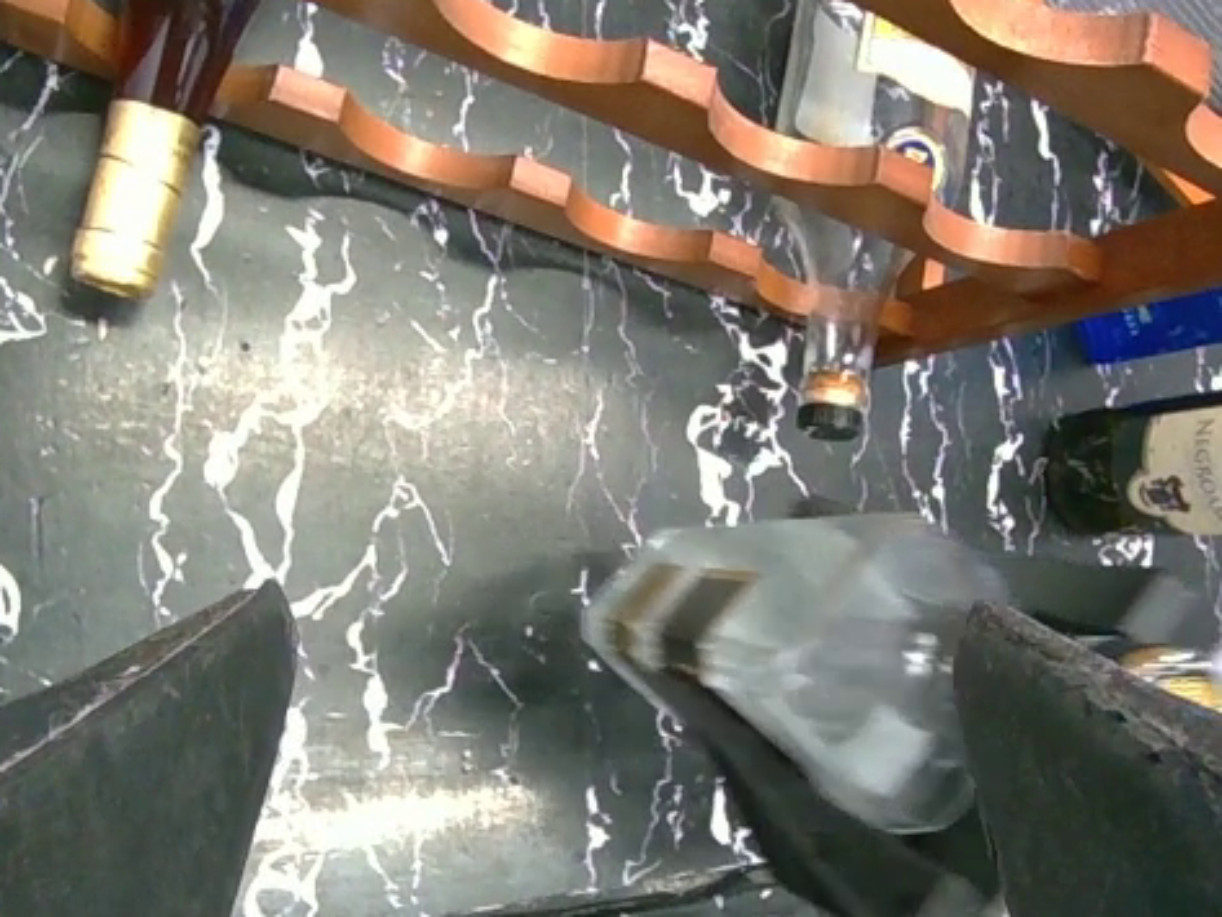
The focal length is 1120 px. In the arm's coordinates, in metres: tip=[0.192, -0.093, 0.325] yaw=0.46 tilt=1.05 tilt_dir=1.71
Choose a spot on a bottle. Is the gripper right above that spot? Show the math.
Bottle: pixel (828, 665)
Where the gripper would land: (222, 581)
Error right in the picture ≈ 0.118 m
Error up in the picture ≈ -0.021 m
Picture right, in the arm's axes = (cos(yaw), sin(yaw)) = (cos(0.46), sin(0.46)) = (0.896, 0.444)
Picture up, in the arm's axes = (-sin(yaw), cos(yaw)) = (-0.444, 0.896)
Move = error right · picture right + error up · picture up = 0.118 · (0.896, 0.444) + (-0.021) · (-0.444, 0.896) = (0.115, 0.034) m
Target = tip + move = (0.192, -0.093) + (0.115, 0.034) = (0.307, -0.059) m
Length of the move = √(0.115² + 0.034²) = 0.120 m
Lined up (within 0.02 m)? 0.120 ≥ 0.02, so no
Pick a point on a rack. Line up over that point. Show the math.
Rack: pixel (696, 94)
Where the gripper would land: (222, 581)
Error right in the picture ≈ 0.114 m
Error up in the picture ≈ 0.156 m
Picture right, in the arm's axes = (cos(yaw), sin(yaw)) = (cos(0.46), sin(0.46)) = (0.896, 0.444)
Picture up, in the arm's axes = (-sin(yaw), cos(yaw)) = (-0.444, 0.896)
Move = error right · picture right + error up · picture up = 0.114 · (0.896, 0.444) + 0.156 · (-0.444, 0.896) = (0.033, 0.190) m
Target = tip + move = (0.192, -0.093) + (0.033, 0.190) = (0.225, 0.097) m
Length of the move = √(0.033² + 0.190²) = 0.193 m
Lined up already (within 0.02 m)? 0.193 ≥ 0.02, so no
